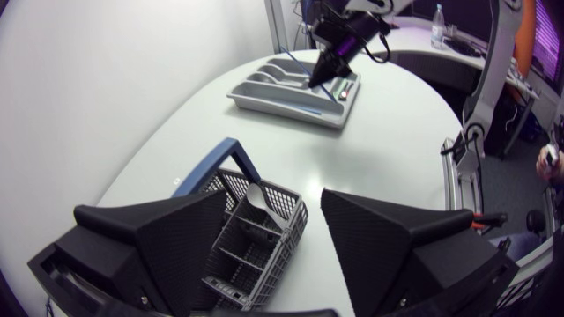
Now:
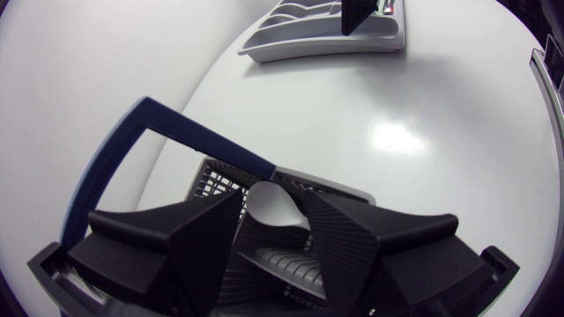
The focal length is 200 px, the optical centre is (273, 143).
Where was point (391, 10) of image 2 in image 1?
[346, 95]
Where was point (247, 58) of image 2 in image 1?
[231, 100]
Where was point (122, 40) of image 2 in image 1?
[136, 42]
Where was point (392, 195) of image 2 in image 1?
[313, 212]
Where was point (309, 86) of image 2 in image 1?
[273, 138]
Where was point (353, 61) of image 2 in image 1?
[307, 128]
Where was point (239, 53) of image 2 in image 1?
[227, 95]
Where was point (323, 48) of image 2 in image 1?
[289, 114]
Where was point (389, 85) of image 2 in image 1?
[325, 150]
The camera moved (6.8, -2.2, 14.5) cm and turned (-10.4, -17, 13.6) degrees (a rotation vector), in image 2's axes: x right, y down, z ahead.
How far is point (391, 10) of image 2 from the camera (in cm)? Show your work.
In image 1: (346, 95)
Lens distortion: too large to triangulate
Depth by eye ≈ 30.6 cm
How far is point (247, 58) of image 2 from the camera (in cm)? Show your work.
In image 1: (231, 100)
Lens distortion: too large to triangulate
Depth by eye ≈ 51.9 cm
